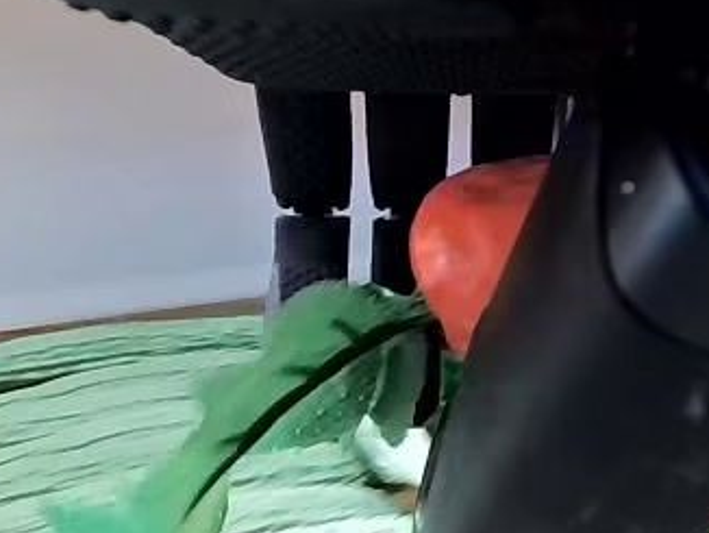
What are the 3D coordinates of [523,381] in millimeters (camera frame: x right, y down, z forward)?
(19, 13, 71)

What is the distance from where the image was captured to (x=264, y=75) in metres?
0.09

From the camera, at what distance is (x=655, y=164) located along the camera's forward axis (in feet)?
0.17

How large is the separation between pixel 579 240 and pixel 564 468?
2.7 cm

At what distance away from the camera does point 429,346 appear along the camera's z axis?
0.384 ft

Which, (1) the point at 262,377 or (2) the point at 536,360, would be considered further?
(1) the point at 262,377

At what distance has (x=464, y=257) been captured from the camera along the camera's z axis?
3.96 inches

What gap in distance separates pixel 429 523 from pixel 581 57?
0.07m

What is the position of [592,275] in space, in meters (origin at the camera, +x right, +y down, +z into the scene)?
(0.022, 0.001, 0.059)

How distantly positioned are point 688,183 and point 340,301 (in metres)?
0.07

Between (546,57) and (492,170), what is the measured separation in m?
0.04

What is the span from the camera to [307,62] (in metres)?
0.08

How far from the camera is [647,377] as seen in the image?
0.198ft

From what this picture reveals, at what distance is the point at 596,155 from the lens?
0.191 ft

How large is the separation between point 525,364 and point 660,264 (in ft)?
0.07

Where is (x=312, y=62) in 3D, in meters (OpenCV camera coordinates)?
(-0.005, -0.024, 0.079)

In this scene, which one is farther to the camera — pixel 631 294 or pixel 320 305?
pixel 320 305

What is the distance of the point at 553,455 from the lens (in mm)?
71

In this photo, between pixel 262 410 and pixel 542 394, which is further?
pixel 262 410

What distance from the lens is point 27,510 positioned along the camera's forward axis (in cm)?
43.6
